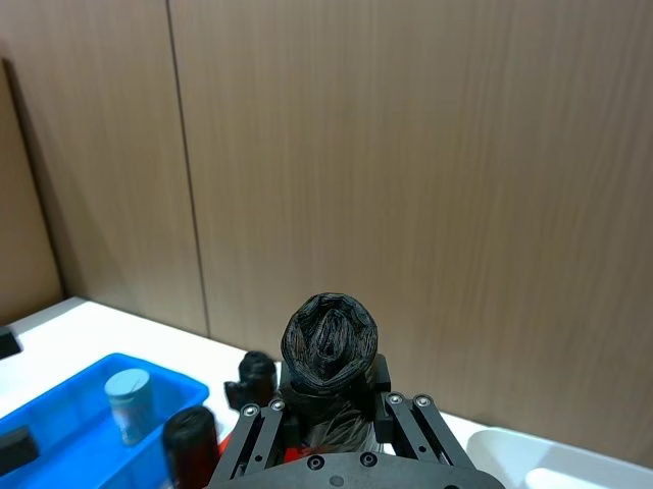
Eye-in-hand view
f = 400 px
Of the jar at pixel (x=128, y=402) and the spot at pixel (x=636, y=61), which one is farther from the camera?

The jar at pixel (x=128, y=402)

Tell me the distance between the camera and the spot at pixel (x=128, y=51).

58.4 cm

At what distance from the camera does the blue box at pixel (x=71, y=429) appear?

50.4 cm

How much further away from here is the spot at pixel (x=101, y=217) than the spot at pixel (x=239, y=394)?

35.0 cm

